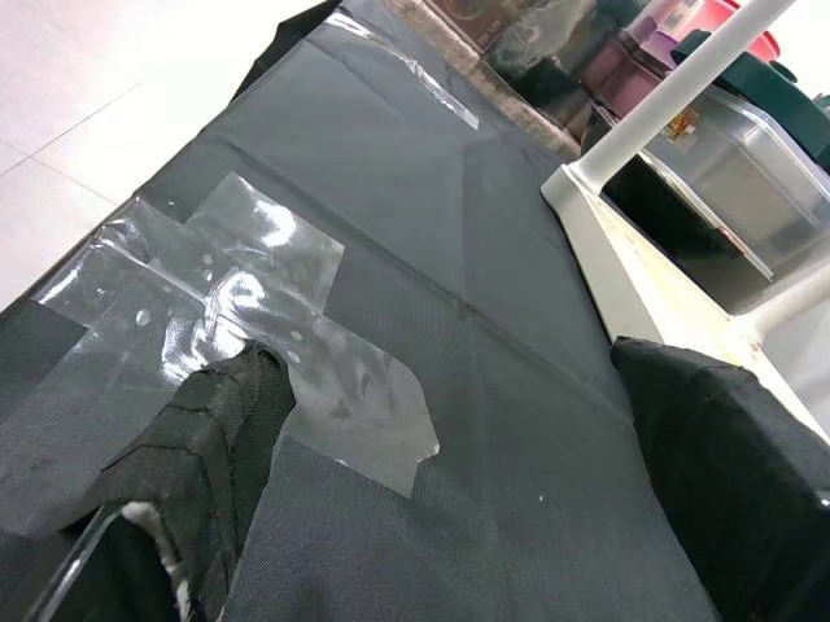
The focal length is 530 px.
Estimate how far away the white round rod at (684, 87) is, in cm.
53.0
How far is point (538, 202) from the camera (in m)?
0.529
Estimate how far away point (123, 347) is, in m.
0.144
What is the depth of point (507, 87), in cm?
105.7
